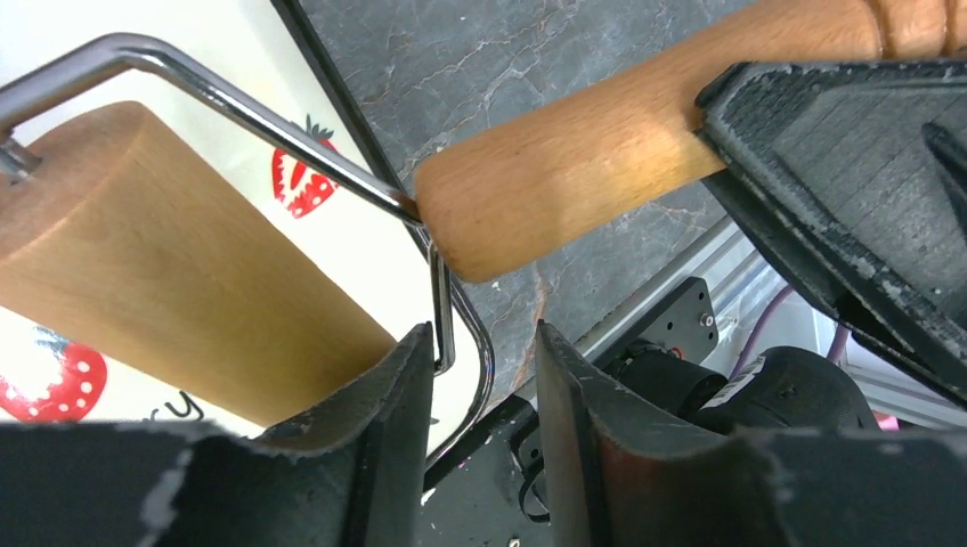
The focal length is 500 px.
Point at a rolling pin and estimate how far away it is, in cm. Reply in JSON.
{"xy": [538, 179], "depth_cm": 9.6}
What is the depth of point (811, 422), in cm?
23.8
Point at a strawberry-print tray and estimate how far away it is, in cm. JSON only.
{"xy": [250, 39], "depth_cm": 19.7}
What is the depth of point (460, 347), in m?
0.27
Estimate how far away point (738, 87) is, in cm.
8.2
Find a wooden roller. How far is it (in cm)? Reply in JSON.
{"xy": [149, 264], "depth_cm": 8.4}
